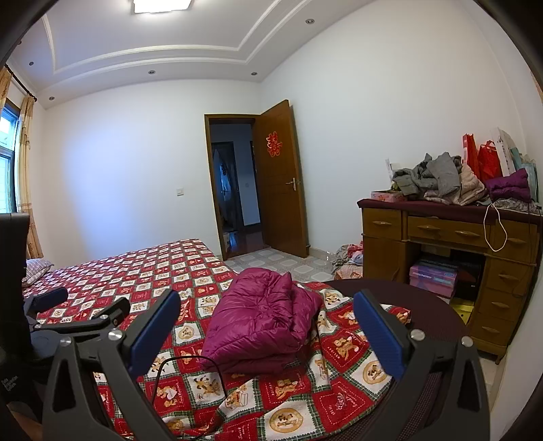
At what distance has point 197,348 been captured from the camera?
15.84 inches

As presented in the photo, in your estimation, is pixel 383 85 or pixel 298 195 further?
pixel 298 195

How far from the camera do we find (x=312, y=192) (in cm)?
215.8

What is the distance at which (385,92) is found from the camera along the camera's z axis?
1125 mm

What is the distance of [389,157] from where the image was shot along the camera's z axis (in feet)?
4.238

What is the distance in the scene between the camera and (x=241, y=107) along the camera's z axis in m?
2.569

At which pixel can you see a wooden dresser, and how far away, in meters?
(441, 237), 0.658 meters

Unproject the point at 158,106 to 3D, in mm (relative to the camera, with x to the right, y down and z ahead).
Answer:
(-1367, -1586, 2055)

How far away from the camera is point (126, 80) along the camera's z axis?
1.723m

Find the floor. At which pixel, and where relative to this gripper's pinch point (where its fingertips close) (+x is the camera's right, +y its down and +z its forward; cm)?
(310,267), offset (49.1, 36.1, 208.6)

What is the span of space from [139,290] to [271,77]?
2817 mm

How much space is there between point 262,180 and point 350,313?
257.2 cm

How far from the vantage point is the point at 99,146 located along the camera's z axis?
175.6 cm

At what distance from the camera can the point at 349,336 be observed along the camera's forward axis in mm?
370

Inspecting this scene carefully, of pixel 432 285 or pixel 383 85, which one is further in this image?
pixel 383 85

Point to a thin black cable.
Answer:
[190, 357]

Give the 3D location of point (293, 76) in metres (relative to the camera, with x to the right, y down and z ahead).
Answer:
(0.318, -1.796, 1.915)

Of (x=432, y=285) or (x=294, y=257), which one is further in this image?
(x=294, y=257)

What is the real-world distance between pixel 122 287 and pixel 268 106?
264.1cm

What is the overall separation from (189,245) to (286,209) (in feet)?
4.673
